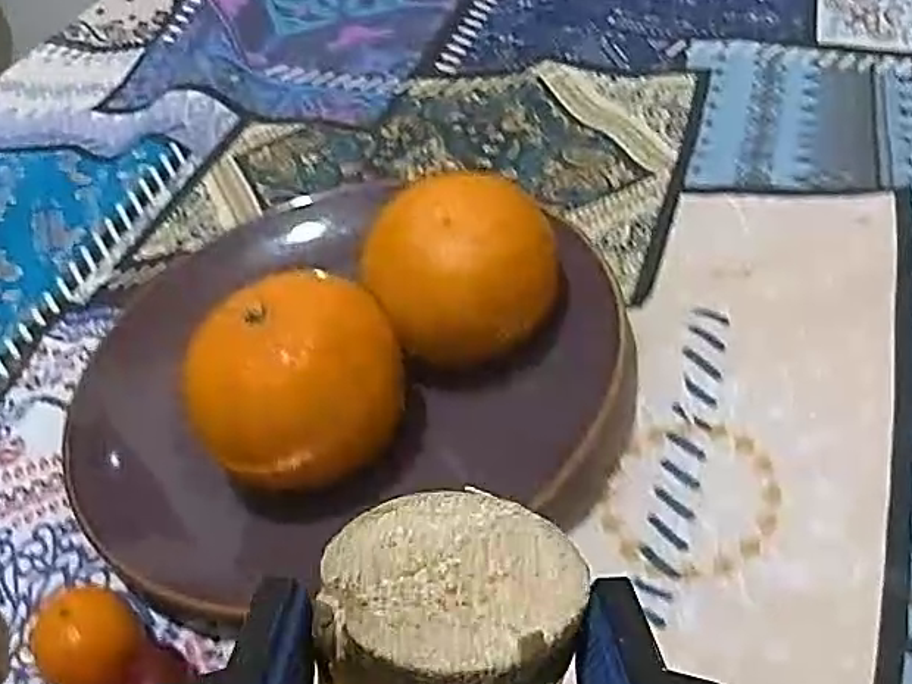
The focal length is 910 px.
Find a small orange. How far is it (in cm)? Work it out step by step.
Position in the image: (458, 252)
Opposite edges: (414, 182), (517, 348)
Size in the image = √((517 - 414)² + (348 - 182)²) = 195 px
Real size ≈ 6.4 cm
Distance from the camera = focal length · real size / size in the image = 910 · 6.4 / 195 = 29.9 cm
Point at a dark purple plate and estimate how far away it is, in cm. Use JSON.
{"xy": [531, 430], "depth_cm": 27.2}
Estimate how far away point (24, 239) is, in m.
0.43
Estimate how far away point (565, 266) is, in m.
0.31
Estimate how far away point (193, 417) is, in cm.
26.7
